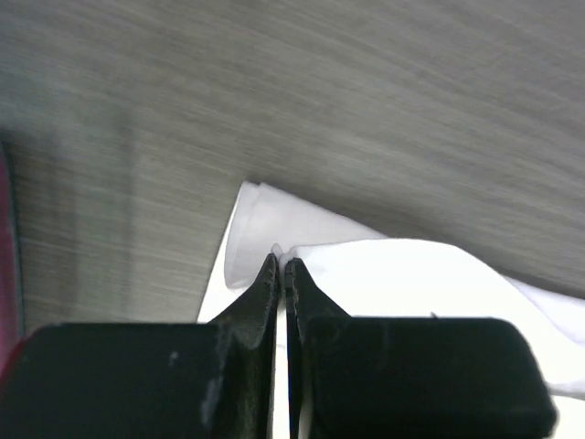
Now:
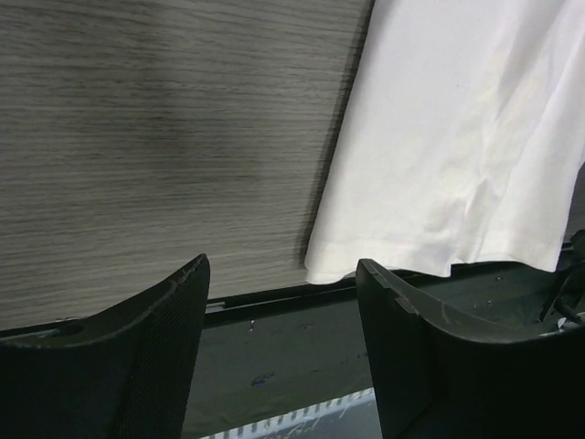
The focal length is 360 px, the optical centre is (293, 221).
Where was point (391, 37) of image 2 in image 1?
out of view
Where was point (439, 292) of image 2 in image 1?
out of view
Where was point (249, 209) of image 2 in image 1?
out of view
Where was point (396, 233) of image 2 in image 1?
out of view
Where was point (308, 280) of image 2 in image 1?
out of view
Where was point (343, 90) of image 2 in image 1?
out of view
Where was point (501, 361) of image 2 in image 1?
on the gripper
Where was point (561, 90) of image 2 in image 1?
out of view
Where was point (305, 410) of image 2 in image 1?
out of view
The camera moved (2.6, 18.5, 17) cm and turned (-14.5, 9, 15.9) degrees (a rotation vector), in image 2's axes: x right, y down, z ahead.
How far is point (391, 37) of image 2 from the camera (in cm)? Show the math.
In image 1: out of view, so can't triangulate
Estimated depth ≈ 16.7 cm
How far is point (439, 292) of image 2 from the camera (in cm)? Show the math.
In image 1: out of view, so can't triangulate
Estimated depth ≈ 28.8 cm
